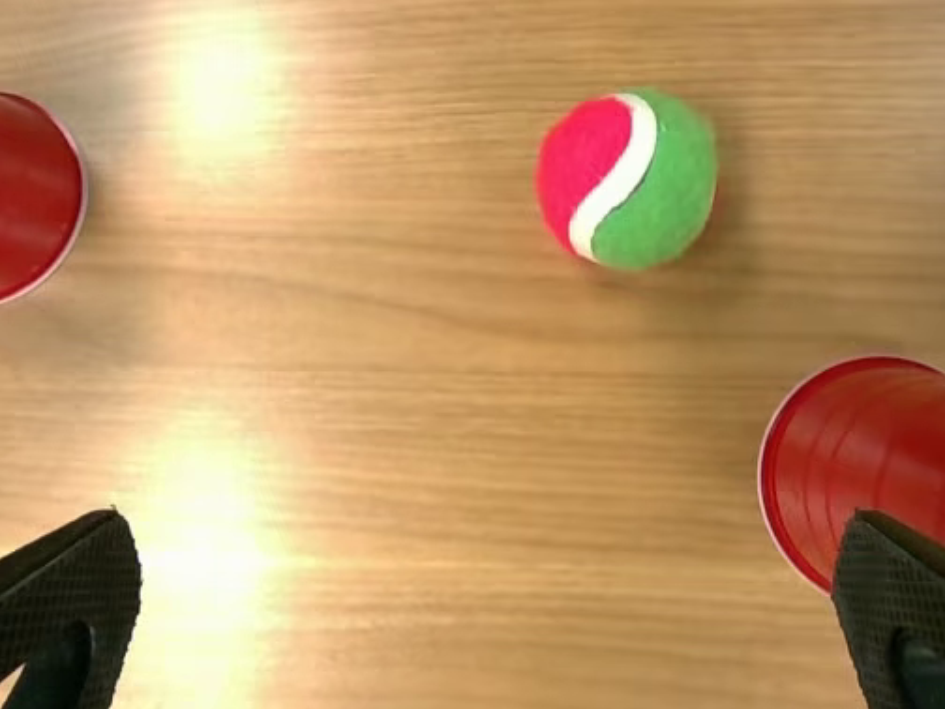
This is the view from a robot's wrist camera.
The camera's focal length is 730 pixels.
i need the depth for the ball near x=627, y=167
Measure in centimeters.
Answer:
23.7 centimeters
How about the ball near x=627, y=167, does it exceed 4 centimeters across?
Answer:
Yes
